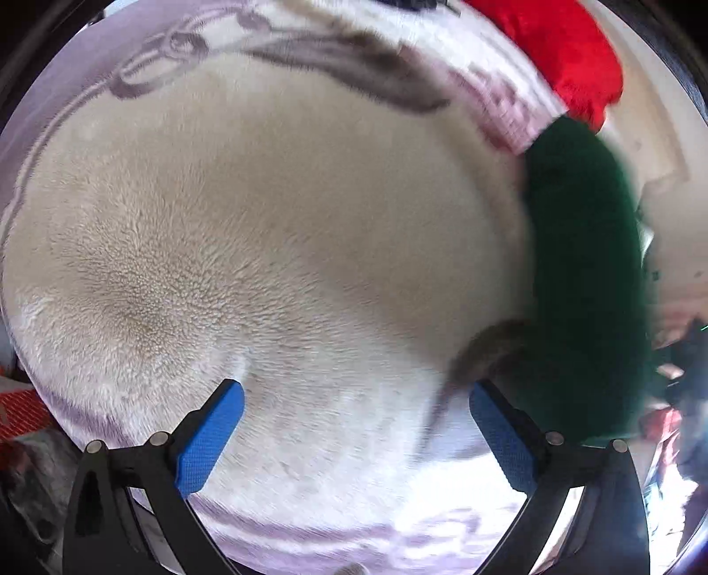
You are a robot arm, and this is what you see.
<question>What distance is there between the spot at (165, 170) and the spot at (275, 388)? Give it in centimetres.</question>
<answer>14.6 cm.</answer>
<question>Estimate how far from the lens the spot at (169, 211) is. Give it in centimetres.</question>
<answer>12.3 cm.</answer>
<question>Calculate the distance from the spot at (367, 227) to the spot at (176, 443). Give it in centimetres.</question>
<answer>15.3 cm.</answer>
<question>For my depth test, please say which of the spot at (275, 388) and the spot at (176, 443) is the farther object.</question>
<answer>The spot at (275, 388).</answer>
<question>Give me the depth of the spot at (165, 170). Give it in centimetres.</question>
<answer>12.1 cm.</answer>
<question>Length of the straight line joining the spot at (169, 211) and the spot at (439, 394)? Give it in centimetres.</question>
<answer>21.0 cm.</answer>
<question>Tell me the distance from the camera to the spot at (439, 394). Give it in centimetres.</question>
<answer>18.0 cm.</answer>
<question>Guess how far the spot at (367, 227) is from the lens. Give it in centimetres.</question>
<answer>16.9 cm.</answer>
